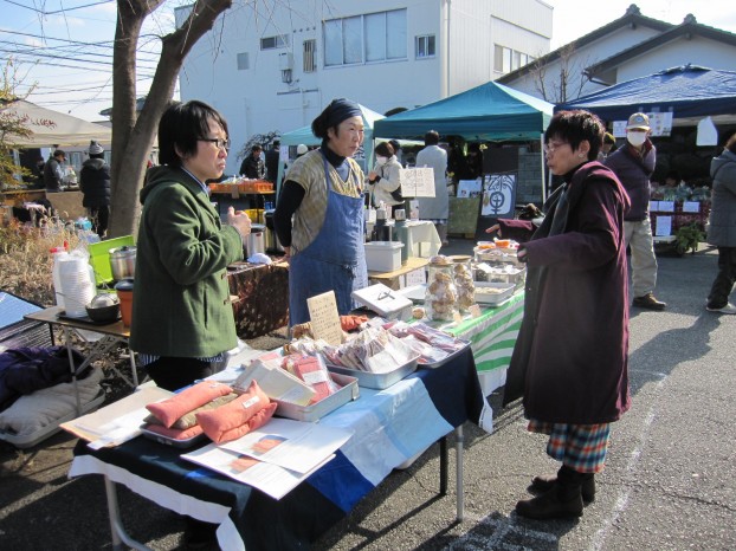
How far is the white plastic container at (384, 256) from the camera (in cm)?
411.7
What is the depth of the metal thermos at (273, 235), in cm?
524.6
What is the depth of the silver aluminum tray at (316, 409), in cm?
170.6
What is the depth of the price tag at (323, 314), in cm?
224.0
